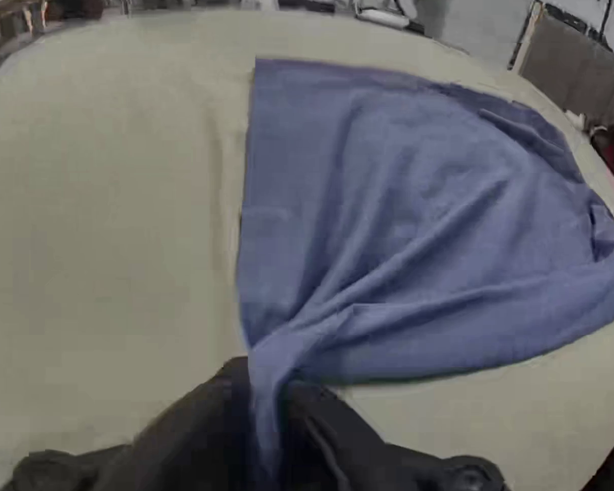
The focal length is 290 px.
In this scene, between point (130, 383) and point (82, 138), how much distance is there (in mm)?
242

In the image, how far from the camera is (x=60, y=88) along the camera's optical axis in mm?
278

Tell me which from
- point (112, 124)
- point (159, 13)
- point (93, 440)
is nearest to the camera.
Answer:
point (93, 440)

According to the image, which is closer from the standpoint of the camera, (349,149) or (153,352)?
(153,352)

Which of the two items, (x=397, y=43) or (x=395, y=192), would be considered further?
(x=397, y=43)

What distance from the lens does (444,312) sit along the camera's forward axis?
15.8 centimetres

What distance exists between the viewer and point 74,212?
6.28 inches

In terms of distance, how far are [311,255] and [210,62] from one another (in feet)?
1.170

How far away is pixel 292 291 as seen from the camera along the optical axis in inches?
6.20

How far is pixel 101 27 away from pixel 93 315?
37.64 inches

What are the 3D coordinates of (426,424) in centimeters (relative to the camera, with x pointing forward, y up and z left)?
(13.8, -10.1, -7.3)

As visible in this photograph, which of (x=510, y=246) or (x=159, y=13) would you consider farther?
(x=159, y=13)

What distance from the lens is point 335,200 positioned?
20.4 centimetres

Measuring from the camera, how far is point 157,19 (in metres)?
0.571

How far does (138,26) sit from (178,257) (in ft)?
2.504

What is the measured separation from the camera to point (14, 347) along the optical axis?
0.320 feet

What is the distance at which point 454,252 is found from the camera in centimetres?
18.4

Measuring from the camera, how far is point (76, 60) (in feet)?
1.171

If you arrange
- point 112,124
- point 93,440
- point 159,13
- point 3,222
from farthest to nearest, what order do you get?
point 159,13, point 112,124, point 3,222, point 93,440

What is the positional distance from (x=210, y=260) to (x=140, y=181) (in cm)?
9.3

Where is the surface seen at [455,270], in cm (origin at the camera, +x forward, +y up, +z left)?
(17.7, -1.7, -9.9)

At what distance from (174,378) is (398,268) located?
0.435ft

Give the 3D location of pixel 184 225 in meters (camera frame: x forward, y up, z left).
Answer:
(0.172, 0.013, 0.078)
